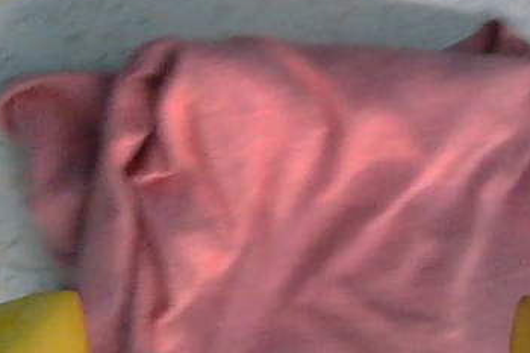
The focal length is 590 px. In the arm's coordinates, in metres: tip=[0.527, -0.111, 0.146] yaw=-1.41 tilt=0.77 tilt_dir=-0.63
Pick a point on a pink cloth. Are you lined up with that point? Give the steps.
Pink cloth: at (320, 247)
Going straight down, the gripper lands at: (116, 237)
Gap right in the picture ≈ 0.082 m
Gap up in the picture ≈ -0.013 m
Picture right, in the arm's axes = (cos(yaw), sin(yaw)) = (cos(-1.41), sin(-1.41)) = (0.160, -0.987)
Picture up, in the arm's axes = (-sin(yaw), cos(yaw)) = (0.987, 0.160)
Move = gap right · picture right + gap up · picture up = 0.082 · (0.160, -0.987) + (-0.013) · (0.987, 0.160) = (0.000, -0.083) m
Target = tip + move = (0.527, -0.111) + (0.000, -0.083) = (0.527, -0.194) m
Length of the move = √(0.000² + (-0.083)²) = 0.083 m
Lined up (within 0.02 m)? 0.083 ≥ 0.02, so no
